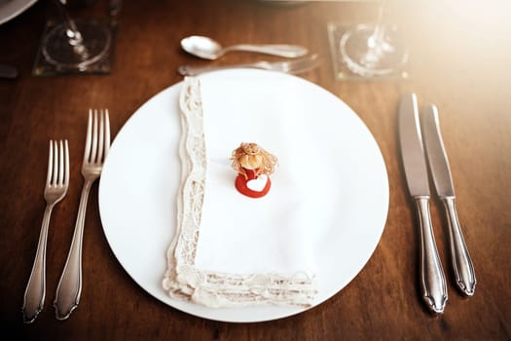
Prompt: Can you see whether the silver knife located at (422, 203) or the silver spoon located at (218, 51) is farther from the camera? Reply in plain English.
Response: My answer is the silver spoon.

Prompt: Can you see whether the lace-edged napkin located at (233, 220) or point (404, 91) is farther from the camera? Reply in plain English.
Response: My answer is point (404, 91).

Prompt: Can you see whether the silver fork located at (75, 251) or point (243, 30) is farther from the camera? Reply in plain English.
Response: My answer is point (243, 30).

